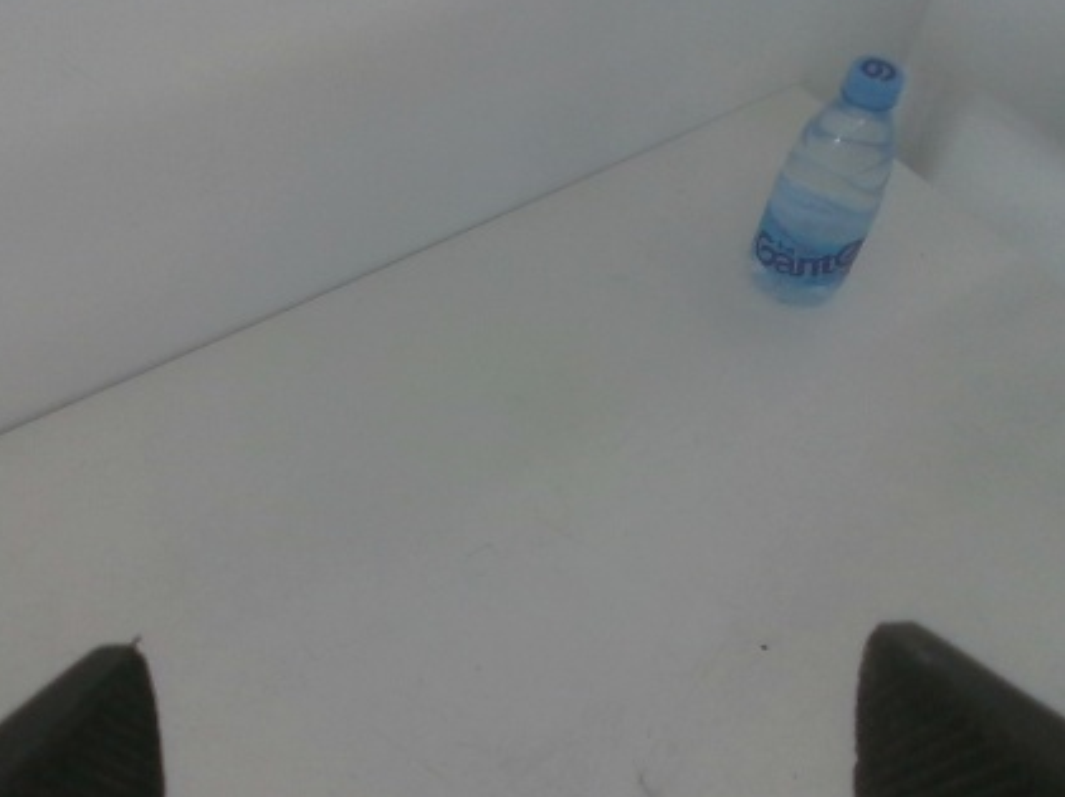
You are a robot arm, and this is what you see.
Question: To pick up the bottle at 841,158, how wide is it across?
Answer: approx. 6.0 cm

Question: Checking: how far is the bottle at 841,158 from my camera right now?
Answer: approx. 65.8 cm

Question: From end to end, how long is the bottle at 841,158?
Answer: approx. 15.9 cm

